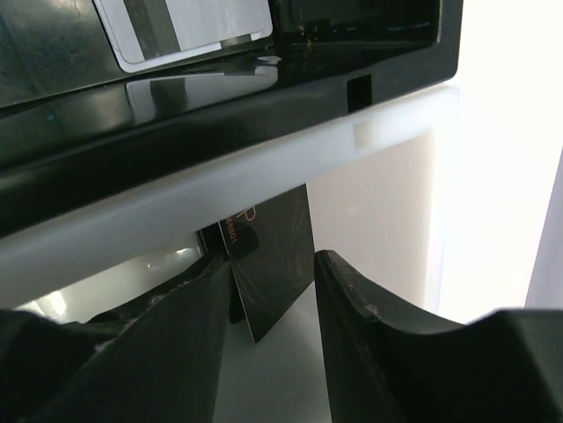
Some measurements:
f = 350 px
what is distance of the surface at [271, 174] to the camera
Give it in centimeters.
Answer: About 7 centimeters.
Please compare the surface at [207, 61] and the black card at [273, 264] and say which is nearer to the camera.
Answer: The surface at [207, 61] is closer.
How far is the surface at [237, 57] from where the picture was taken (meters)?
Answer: 0.13 meters or so.
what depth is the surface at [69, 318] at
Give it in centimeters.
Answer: Its depth is about 14 centimeters.
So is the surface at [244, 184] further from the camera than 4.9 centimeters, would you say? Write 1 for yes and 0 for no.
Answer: 1
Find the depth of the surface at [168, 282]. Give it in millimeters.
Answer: I'd estimate 94 millimeters.
